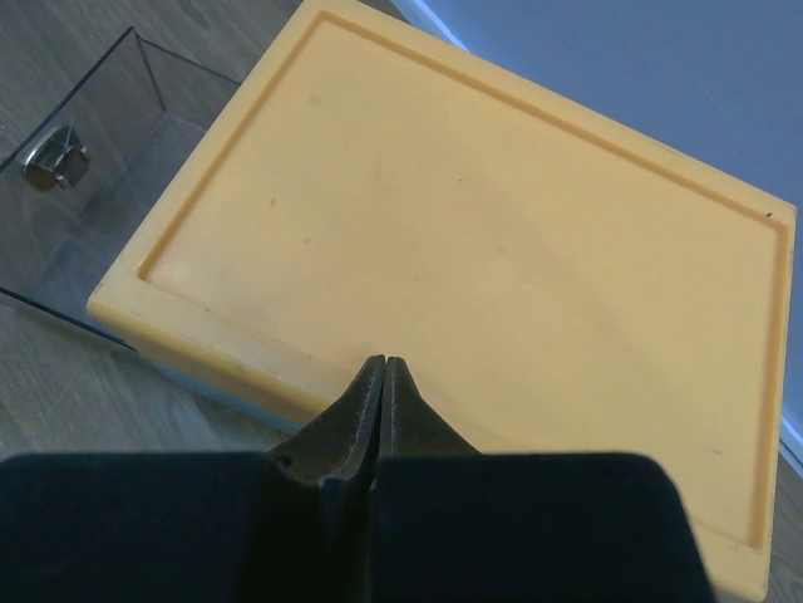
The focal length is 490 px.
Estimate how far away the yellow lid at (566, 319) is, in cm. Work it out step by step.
Actual size ≈ 22.9 cm
Endpoints: (193, 153), (778, 414)
Size in the image = √((778 - 193)² + (414 - 153)²) = 641 px
Distance = focal length × actual size / size in the image = 490 × 22.9 / 641 = 17.5 cm
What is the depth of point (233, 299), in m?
0.157
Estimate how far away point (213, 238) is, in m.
0.162
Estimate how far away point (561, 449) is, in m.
0.159
